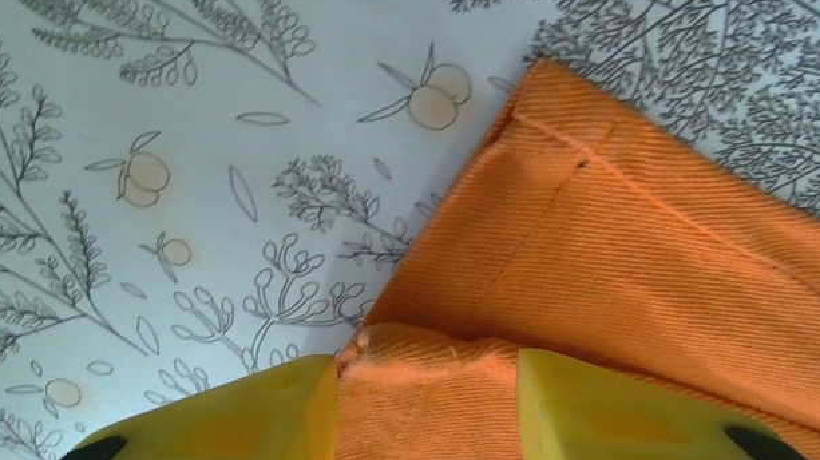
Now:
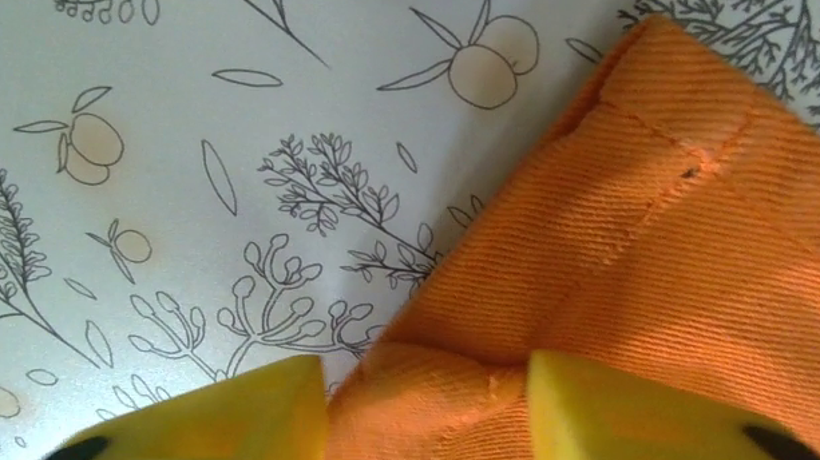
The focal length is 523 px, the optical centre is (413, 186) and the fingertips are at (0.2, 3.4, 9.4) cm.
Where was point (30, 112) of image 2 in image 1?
[97, 154]
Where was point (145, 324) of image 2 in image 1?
[185, 315]
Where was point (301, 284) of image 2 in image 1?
[308, 271]
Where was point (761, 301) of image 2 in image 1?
[648, 255]
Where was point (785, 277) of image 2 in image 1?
[662, 235]
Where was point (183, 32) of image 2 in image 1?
[215, 89]
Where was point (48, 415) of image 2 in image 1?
[105, 400]
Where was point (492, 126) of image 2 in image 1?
[442, 142]
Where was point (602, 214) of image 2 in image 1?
[525, 198]
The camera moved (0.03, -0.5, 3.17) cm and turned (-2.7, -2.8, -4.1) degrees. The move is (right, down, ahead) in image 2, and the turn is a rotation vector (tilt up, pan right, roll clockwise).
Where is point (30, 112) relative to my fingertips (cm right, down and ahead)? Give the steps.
Same point in image 1: (97, 154)
Lens distortion: small
Corrected for the turn = (97, 154) rotated by (2.7, 2.8, 4.1) degrees = (133, 109)
Shift in x = 133 − 30 = 103 px
Pixels from centre = 133 − 413 = -280 px
Depth = (focal length × move right − pixels from centre × move ahead) ÷ shift = (523 × 0.03 − (-280) × 3.17) ÷ 103 = (15.69 − (-887.6)) ÷ 103 = 903.29 ÷ 103 = 8.8 cm
Right of the camera = (x − centre x) × depth ÷ focal length = (30 − 413) × 8.8 ÷ 523 = -6.4 cm
Down from the camera = (y − centre y) × depth ÷ focal length = (112 − 186) × 8.8 ÷ 523 = -1.2 cm
Offset = (right, down, depth) − fingertips = (-6.4, -1.2, 8.8) − (0.2, 3.4, 9.4) = (-6.6, -4.6, -0.6) cm
Between the fingers? no
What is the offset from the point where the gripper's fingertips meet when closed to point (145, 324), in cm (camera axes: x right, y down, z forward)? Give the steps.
Same point in image 1: (185, 315)
Lens distortion: small
Corrected for the turn = (185, 315) rotated by (2.7, 2.8, 4.1) degrees = (209, 272)
Shift in x = 209 − 145 = 64 px
Pixels from centre = 209 − 413 = -204 px
Depth = (focal length × move right − pixels from centre × move ahead) ÷ shift = (523 × 0.03 − (-204) × 3.17) ÷ 64 = (15.69 − (-646.68)) ÷ 64 = 662.37 ÷ 64 = 10.3 cm
Right of the camera = (x − centre x) × depth ÷ focal length = (145 − 413) × 10.3 ÷ 523 = -5.3 cm
Down from the camera = (y − centre y) × depth ÷ focal length = (324 − 186) × 10.3 ÷ 523 = 2.7 cm
Offset = (right, down, depth) − fingertips = (-5.3, 2.7, 10.3) − (0.2, 3.4, 9.4) = (-5.5, -0.7, 0.9) cm
Between the fingers? no
